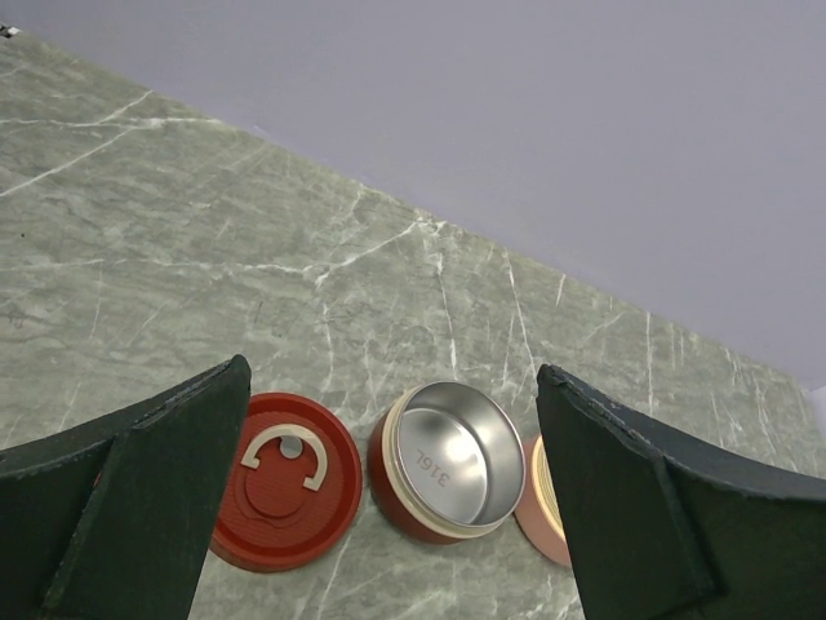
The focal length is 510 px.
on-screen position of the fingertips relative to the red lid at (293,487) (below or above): above
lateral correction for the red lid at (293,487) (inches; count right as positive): -2.9
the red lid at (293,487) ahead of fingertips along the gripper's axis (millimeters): 42
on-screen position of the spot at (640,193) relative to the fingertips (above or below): above
